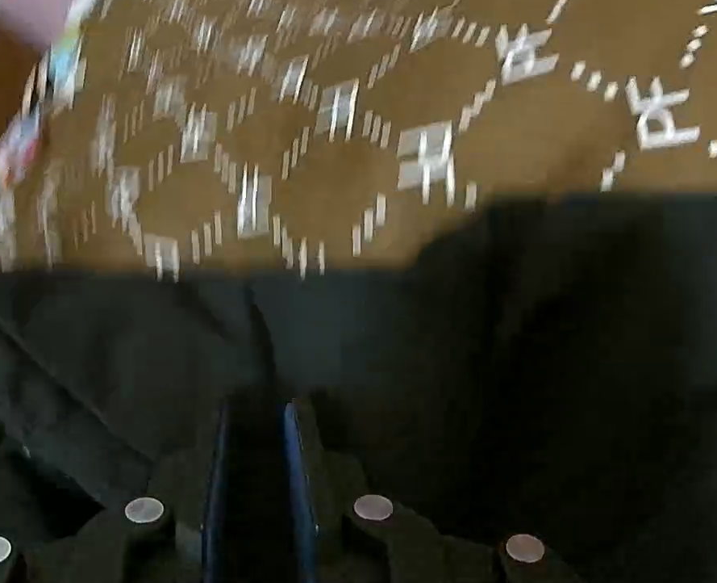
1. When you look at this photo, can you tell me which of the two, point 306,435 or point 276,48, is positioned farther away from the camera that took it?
point 276,48
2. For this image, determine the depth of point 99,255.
11 inches
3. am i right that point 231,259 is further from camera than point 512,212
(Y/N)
Y
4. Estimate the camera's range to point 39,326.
6 inches
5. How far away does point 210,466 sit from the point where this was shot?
4 inches
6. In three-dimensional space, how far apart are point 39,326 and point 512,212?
6 inches
